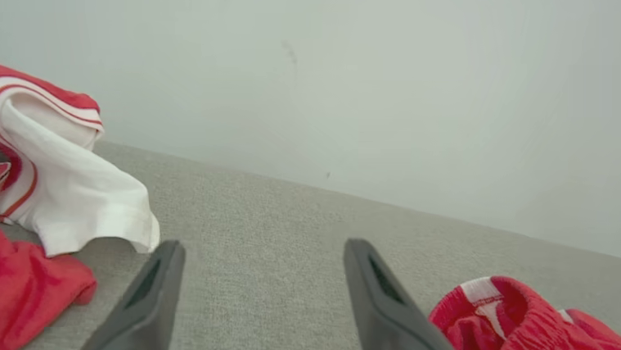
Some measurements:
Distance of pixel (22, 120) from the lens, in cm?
16.9 cm
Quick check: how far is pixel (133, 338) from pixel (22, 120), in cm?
15.0 cm
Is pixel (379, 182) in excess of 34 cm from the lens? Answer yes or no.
yes
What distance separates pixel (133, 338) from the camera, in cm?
7.0 cm
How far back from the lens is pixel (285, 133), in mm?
676 mm
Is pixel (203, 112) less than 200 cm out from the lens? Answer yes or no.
yes
